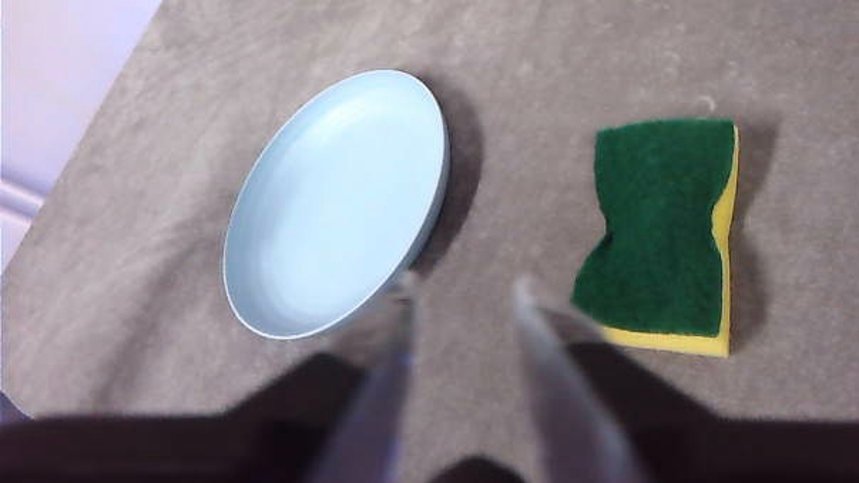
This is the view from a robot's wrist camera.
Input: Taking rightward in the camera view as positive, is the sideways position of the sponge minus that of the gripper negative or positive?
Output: positive
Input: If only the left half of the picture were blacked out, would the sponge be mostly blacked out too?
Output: no
